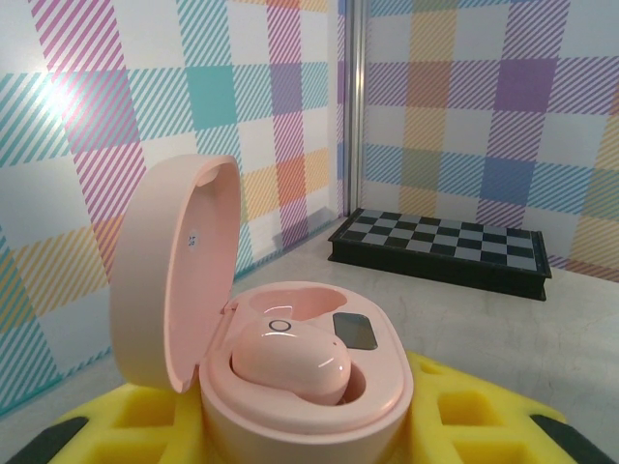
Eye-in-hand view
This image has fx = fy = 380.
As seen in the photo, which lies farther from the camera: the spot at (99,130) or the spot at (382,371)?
spot at (99,130)
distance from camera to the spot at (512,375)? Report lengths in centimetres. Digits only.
44.0
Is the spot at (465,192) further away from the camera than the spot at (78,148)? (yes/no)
Yes.
